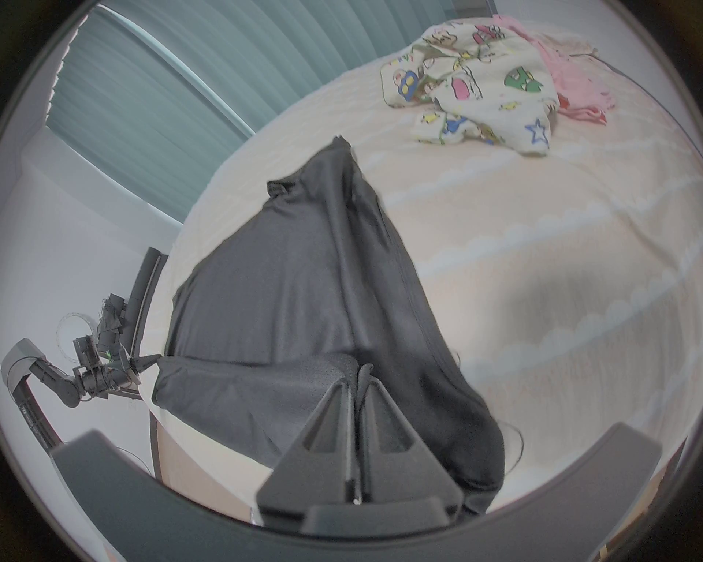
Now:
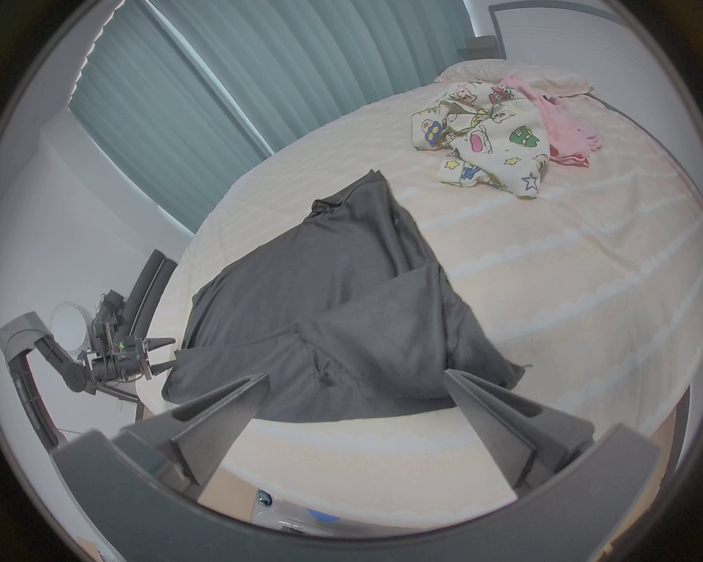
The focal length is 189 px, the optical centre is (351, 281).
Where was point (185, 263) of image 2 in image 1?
[171, 260]
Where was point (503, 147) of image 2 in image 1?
[497, 92]
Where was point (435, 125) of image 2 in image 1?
[409, 75]
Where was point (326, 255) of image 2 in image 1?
[277, 248]
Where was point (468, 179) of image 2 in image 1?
[452, 133]
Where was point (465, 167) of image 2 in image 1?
[447, 119]
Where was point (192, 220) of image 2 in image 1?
[181, 212]
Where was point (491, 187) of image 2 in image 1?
[483, 143]
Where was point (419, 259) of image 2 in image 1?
[380, 247]
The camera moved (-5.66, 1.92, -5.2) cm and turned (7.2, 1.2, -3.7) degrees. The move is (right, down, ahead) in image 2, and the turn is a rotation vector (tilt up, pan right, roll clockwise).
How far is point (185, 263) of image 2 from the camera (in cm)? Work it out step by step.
In image 1: (171, 260)
Lens distortion: too large to triangulate
Depth by eye ~ 71.1 cm
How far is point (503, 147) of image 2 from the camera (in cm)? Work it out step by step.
In image 1: (497, 92)
Lens distortion: too large to triangulate
Depth by eye ~ 19.8 cm
